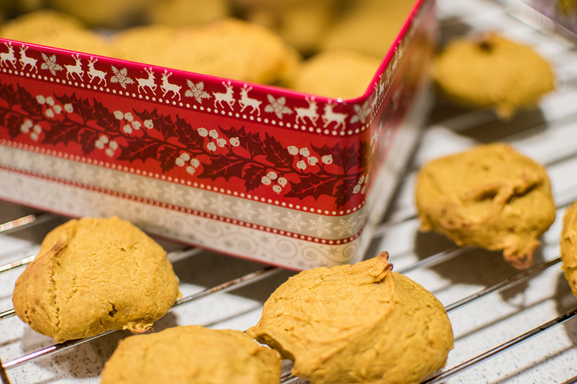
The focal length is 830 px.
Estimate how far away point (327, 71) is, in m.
0.327
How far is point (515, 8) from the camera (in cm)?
41.8
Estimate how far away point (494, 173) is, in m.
0.286
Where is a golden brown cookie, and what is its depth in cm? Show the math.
Position in the image: (213, 49)
Endpoints: (115, 42), (298, 58)
Span in pixels = √((298 - 115)² + (58 - 42)²) = 184 px
Physical span ≈ 7.2 cm
Distance = focal length × physical span / span in pixels = 830 × 7.2 / 184 = 32.5 cm
